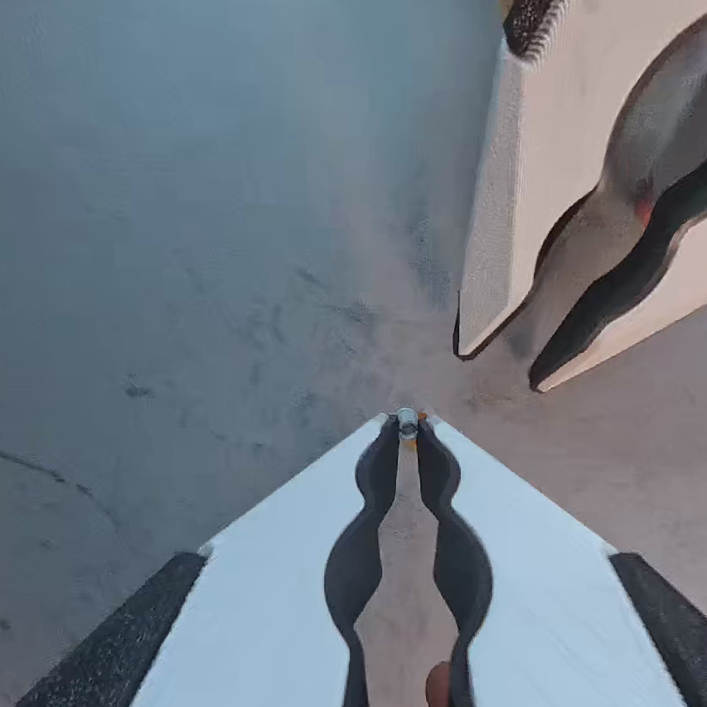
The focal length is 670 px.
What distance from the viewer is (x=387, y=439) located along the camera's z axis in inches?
4.95

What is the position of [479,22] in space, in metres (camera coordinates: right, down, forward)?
(0.032, -0.076, 0.181)

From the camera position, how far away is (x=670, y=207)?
135 mm

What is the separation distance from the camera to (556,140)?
122 millimetres

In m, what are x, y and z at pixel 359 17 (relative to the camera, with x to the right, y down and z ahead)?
(0.003, -0.075, 0.179)

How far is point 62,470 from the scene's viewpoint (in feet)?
0.529

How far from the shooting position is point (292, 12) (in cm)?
17.7

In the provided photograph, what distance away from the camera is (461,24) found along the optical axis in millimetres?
181

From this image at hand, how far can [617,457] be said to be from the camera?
0.172m

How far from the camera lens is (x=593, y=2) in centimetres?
11.1

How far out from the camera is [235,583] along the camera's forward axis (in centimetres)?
8.7
